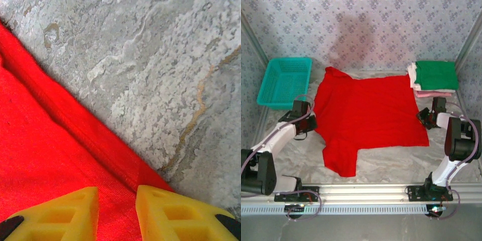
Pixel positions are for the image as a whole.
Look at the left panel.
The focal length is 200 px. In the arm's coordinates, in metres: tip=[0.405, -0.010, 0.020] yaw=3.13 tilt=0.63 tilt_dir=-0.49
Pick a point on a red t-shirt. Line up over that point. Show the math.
Red t-shirt: at (16, 125)
Going straight down, the gripper lands at: (125, 190)
Gap right in the picture: about -0.083 m
Gap up in the picture: about 0.027 m
Picture right, in the arm's axes = (cos(yaw), sin(yaw)) = (cos(3.13), sin(3.13)) = (-1.000, 0.012)
Picture up, in the arm's axes = (-sin(yaw), cos(yaw)) = (-0.012, -1.000)
Move = gap right * picture right + gap up * picture up = -0.083 * (-1.000, 0.012) + 0.027 * (-0.012, -1.000) = (0.083, -0.028) m
New position = tip + move = (0.405, -0.010) + (0.083, -0.028) = (0.488, -0.038) m
Length of the move = sqrt(0.083^2 + (-0.028)^2) = 0.088 m
Lined up to begin with (within 0.02 m)? 0.088 >= 0.02, so no
